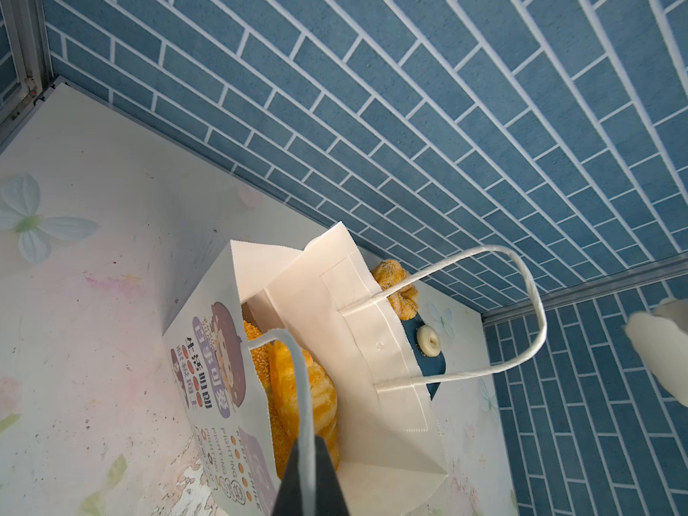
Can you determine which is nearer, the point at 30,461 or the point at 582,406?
the point at 30,461

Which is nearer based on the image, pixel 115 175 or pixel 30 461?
pixel 30 461

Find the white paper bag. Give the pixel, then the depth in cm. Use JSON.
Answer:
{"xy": [357, 358], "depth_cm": 24.5}

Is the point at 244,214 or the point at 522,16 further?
the point at 244,214

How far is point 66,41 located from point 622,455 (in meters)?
1.29

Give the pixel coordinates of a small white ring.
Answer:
(429, 341)

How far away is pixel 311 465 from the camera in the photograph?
0.242 feet

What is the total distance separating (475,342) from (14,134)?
1.09 m

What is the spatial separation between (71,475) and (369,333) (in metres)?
0.35

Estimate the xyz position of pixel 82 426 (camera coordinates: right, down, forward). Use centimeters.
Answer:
(-29.2, 17.5, 27.6)

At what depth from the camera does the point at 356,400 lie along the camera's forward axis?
9.73 inches

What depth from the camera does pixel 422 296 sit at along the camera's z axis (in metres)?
0.83

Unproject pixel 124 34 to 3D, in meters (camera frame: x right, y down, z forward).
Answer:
(-0.318, -0.301, 0.405)

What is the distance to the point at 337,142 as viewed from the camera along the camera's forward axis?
0.54 metres

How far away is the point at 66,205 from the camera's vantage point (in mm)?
354

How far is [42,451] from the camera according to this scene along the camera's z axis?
24.9 centimetres

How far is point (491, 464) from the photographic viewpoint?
75.2 cm

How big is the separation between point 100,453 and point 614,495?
1000mm

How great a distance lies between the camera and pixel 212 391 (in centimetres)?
23.3
